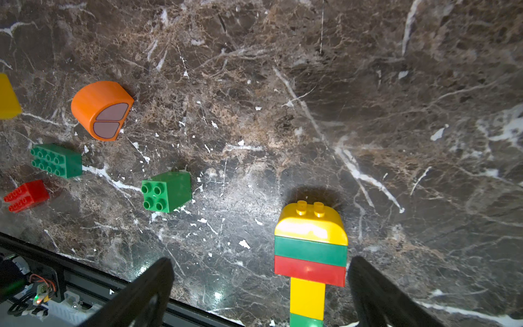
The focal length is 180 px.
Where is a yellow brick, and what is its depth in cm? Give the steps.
Location: (307, 292)
Endpoints: (290, 297), (324, 300)
Size in pixels = √((324 − 290)² + (300 − 297)²) = 34 px
Real size ≈ 3.2 cm
Distance from the camera = focal length × real size ÷ size in pixels = 180 × 3.2 ÷ 34 = 16.9 cm
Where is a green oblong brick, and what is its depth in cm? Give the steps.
Location: (320, 252)
Endpoints: (274, 246), (346, 256)
Size in pixels = √((346 − 274)² + (256 − 246)²) = 73 px
Real size ≈ 6.3 cm
Distance from the camera = focal length × real size ÷ size in pixels = 180 × 6.3 ÷ 73 = 15.5 cm
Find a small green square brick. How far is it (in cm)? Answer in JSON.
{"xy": [166, 190], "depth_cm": 18.8}
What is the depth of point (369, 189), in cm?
17.3
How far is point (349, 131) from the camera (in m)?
0.168
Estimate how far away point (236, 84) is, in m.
0.188
